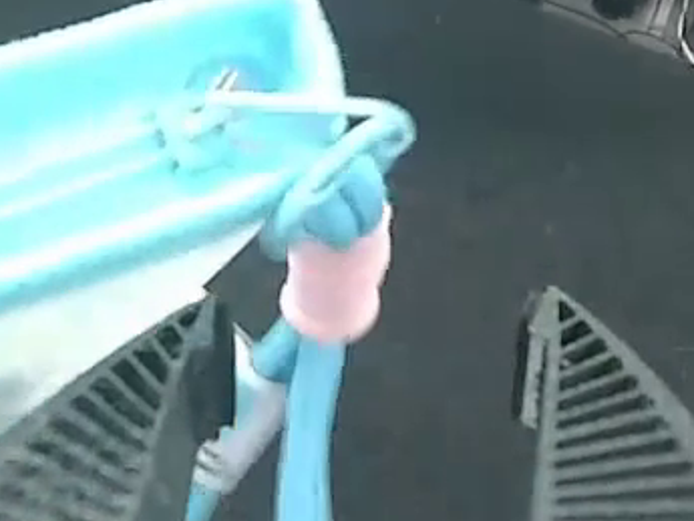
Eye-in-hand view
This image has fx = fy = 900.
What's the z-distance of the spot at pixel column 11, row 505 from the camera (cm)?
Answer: Somewhere near 9.0 centimetres.
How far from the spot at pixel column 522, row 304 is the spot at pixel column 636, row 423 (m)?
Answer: It comes to 0.228 metres.
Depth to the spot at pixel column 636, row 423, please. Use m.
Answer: It's roughly 0.104 metres from the lens.
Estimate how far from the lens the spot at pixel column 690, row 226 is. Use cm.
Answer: It's 36.0 centimetres away.
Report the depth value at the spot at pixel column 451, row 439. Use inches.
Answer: Close to 11.7 inches.
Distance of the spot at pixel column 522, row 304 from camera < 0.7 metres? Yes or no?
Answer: yes
